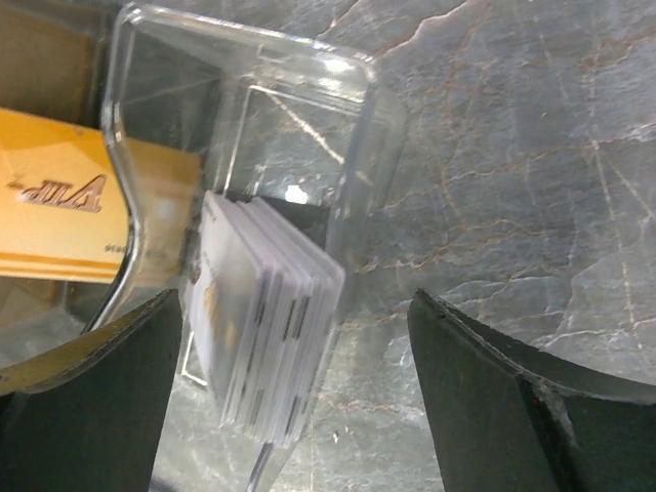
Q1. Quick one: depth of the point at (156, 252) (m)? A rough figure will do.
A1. 0.19 m

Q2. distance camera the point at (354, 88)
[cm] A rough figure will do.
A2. 17 cm

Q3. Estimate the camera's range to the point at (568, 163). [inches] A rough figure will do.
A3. 6 in

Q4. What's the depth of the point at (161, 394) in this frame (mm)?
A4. 121 mm

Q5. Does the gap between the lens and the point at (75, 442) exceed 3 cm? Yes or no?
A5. yes

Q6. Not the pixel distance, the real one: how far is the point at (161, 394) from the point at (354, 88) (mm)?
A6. 127 mm

